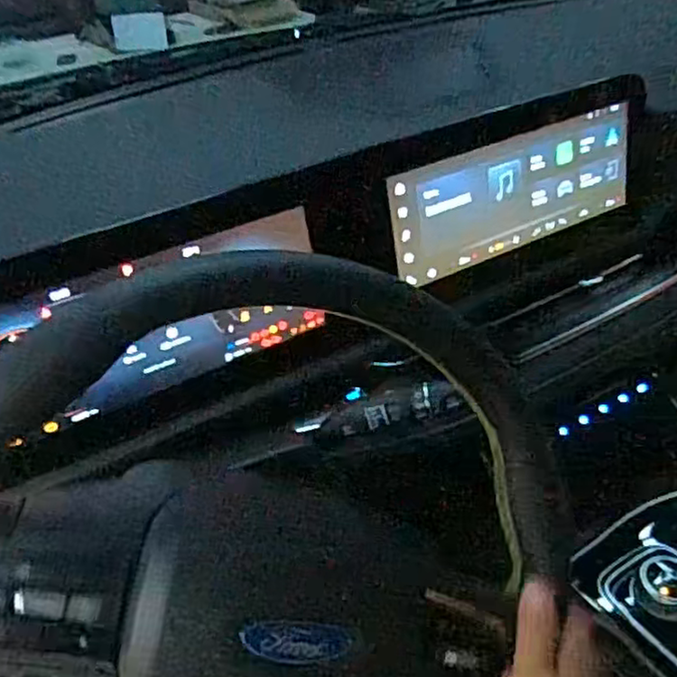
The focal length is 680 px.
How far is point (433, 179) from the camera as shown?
59.7cm

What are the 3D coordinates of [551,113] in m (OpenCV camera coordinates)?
(0.204, -0.215, 0.645)

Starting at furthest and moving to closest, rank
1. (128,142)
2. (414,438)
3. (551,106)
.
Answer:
(128,142)
(551,106)
(414,438)

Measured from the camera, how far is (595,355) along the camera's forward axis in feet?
2.342

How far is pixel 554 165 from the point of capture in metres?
0.665

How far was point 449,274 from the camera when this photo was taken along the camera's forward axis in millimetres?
643

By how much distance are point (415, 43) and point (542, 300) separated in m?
0.460

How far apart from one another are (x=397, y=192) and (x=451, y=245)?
3.27 inches

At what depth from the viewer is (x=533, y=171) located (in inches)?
25.82

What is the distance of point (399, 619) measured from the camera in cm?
44.3

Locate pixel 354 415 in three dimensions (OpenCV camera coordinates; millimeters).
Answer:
(11, 56, 489)

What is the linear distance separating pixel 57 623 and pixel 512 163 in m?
0.532

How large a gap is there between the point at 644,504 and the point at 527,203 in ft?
1.028

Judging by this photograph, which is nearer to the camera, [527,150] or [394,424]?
[394,424]

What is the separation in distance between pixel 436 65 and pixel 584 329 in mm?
469

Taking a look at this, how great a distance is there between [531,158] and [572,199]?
7.7 cm

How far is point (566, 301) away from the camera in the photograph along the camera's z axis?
72.0 centimetres

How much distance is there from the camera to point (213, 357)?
0.550 m

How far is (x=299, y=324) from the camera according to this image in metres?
0.577

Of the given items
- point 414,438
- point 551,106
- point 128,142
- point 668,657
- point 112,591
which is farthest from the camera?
point 128,142

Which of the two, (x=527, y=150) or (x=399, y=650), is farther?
(x=527, y=150)

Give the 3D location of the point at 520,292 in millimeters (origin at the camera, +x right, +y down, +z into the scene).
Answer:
(187, -48, 692)
